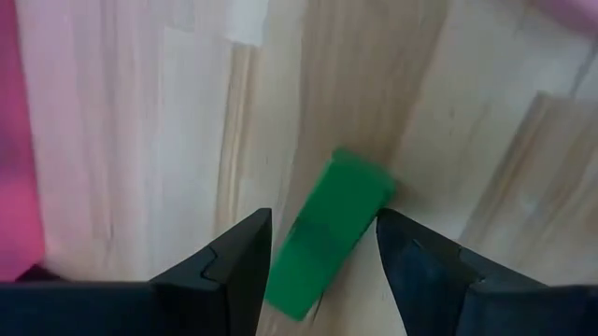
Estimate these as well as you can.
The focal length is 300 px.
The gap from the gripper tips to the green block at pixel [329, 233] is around 0.5 cm.
